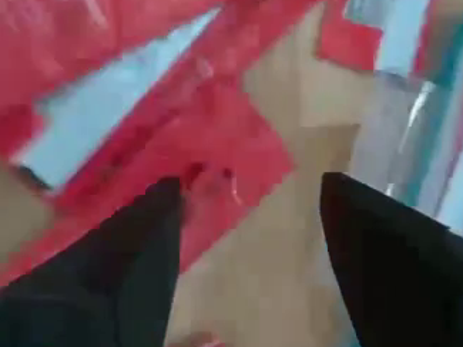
Q: Tell me how much farther the gripper must advance to line up with the red packet seen at (373, 26). Measure in m. A rough figure will do.
A: 0.07
Q: What is the lateral distance, with direction, from the gripper tips to the red packet seen at (373, 26) in m? A rough figure will do. Use signs: + is right.
A: 0.05
